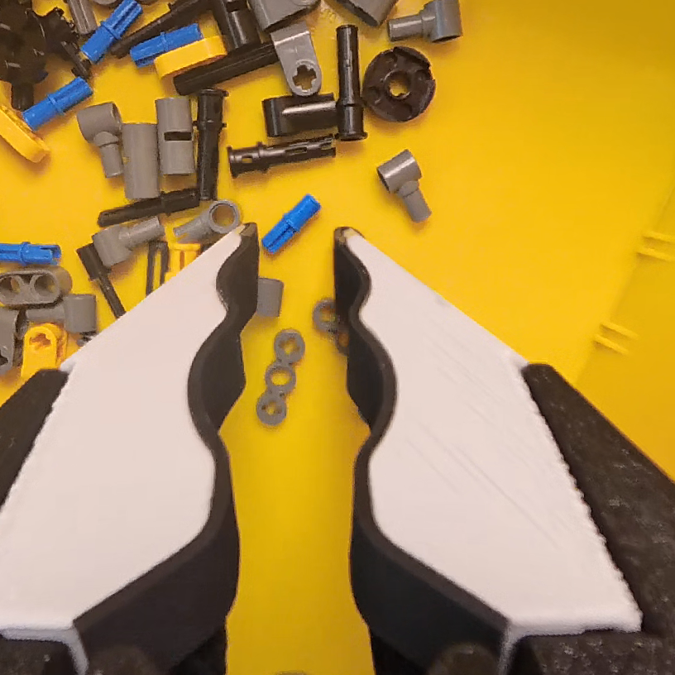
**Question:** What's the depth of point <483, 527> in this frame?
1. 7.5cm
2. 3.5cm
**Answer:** 1

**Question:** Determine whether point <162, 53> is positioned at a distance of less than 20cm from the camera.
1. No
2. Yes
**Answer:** 2

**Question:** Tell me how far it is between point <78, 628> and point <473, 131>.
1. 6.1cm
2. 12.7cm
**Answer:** 2

